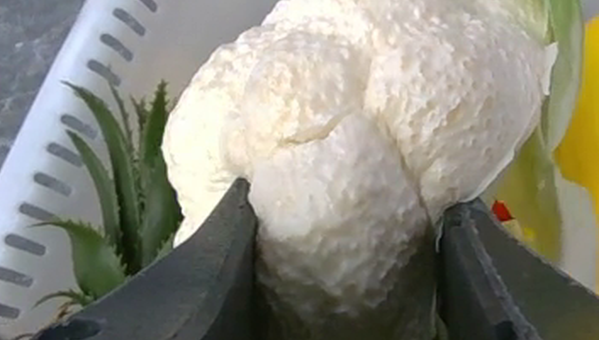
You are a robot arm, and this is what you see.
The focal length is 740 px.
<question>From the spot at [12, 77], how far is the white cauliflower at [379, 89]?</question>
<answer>42.3 cm.</answer>
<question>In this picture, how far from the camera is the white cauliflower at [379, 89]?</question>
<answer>12.5 cm.</answer>
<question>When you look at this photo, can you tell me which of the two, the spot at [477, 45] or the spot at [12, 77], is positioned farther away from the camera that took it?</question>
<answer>The spot at [12, 77].</answer>
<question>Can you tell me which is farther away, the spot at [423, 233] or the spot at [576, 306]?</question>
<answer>The spot at [423, 233].</answer>
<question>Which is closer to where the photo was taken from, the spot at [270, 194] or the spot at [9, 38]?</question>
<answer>The spot at [270, 194].</answer>
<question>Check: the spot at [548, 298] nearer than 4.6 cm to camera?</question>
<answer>No.</answer>
